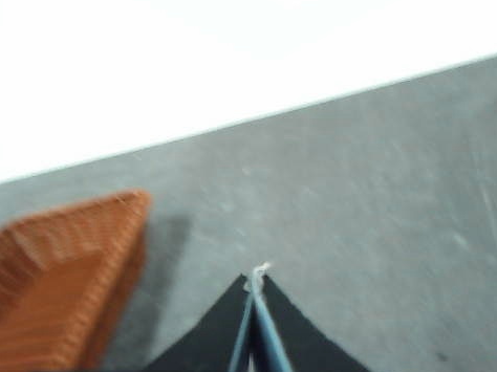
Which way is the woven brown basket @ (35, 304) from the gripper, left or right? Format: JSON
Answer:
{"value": "left"}
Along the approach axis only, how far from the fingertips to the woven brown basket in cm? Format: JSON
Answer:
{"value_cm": 30.3}
